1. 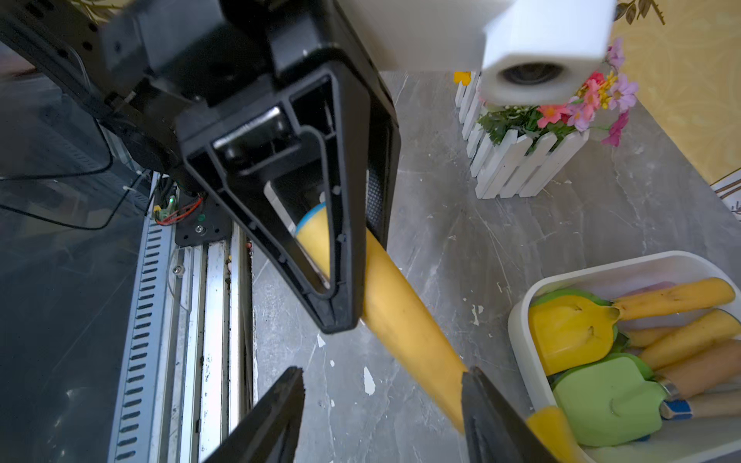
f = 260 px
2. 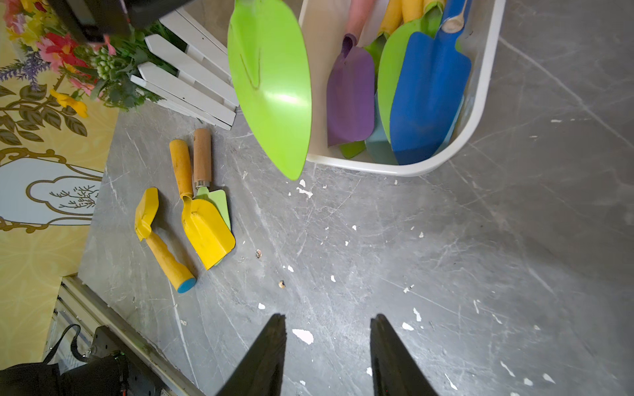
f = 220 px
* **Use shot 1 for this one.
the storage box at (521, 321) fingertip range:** 9.0 inches
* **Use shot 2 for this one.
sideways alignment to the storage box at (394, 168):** right: 2.0 inches
